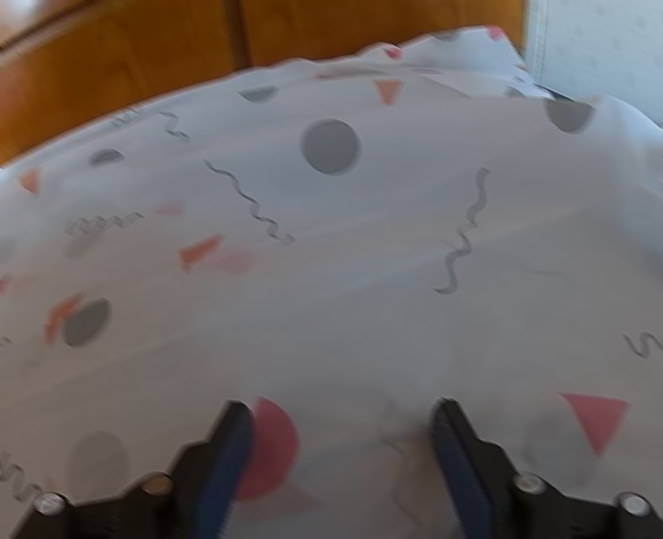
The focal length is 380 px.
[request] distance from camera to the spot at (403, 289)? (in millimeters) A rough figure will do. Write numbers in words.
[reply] One hundred fifty-eight millimetres.
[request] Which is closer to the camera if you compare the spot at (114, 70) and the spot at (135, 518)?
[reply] The spot at (135, 518).
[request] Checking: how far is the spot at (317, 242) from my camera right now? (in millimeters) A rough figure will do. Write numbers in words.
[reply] One hundred eighty-six millimetres.
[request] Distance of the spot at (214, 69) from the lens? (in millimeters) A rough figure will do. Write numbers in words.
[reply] Three hundred sixty-four millimetres.
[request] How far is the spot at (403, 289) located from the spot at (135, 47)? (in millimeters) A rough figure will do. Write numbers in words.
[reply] Three hundred seventy-four millimetres.
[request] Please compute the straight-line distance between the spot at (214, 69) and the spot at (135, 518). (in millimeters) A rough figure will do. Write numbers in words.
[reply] Four hundred sixteen millimetres.
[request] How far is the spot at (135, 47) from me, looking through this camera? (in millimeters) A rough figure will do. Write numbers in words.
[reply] Three hundred sixteen millimetres.
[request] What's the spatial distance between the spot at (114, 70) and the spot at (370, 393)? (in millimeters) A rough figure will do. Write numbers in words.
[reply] Four hundred six millimetres.
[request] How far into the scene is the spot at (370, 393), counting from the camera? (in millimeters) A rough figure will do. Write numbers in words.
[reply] One hundred twenty-five millimetres.
